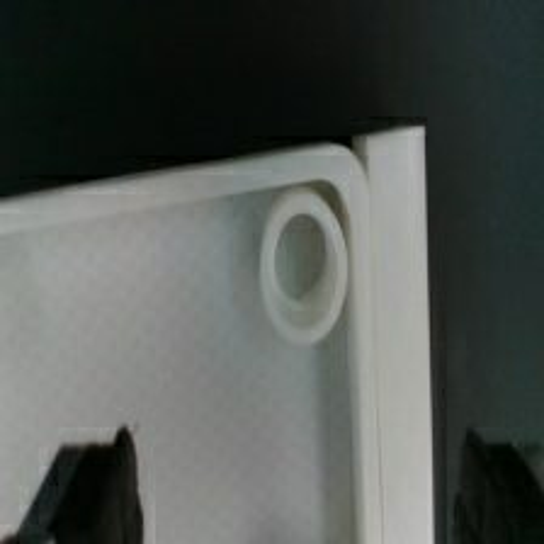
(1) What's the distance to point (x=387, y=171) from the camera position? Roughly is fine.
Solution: 15 cm
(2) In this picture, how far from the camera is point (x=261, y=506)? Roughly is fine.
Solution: 19 cm
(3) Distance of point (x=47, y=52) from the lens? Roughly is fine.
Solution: 16 cm
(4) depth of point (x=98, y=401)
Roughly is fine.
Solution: 18 cm
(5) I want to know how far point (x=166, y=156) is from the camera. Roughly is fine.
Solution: 17 cm
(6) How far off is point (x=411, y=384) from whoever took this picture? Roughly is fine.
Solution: 15 cm
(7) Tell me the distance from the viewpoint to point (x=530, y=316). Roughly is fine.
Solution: 18 cm
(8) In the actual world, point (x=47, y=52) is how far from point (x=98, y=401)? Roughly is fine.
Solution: 9 cm
